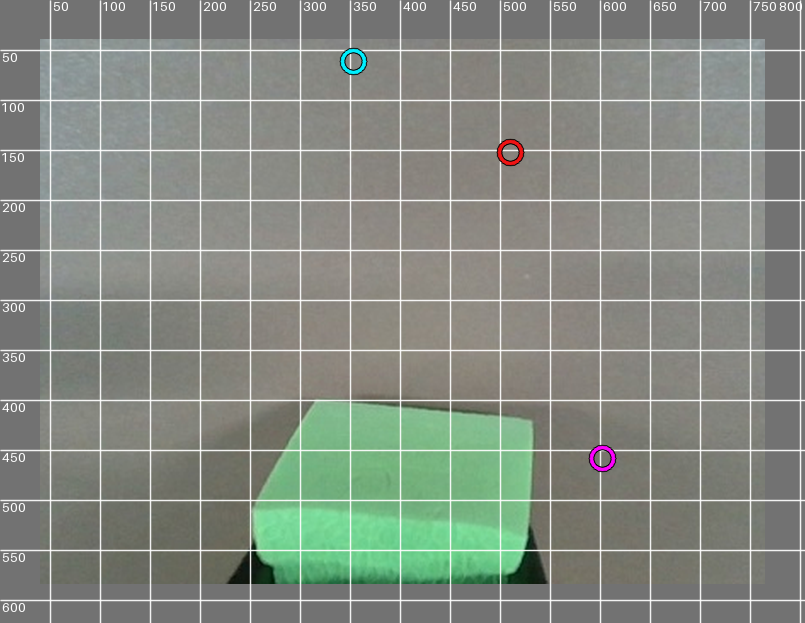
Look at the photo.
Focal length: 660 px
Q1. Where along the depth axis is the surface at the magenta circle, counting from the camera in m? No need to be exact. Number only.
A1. 0.20

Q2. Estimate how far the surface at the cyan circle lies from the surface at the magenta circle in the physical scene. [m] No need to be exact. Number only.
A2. 0.14

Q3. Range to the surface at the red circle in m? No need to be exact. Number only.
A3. 0.18

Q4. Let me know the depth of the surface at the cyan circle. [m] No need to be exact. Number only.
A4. 0.18

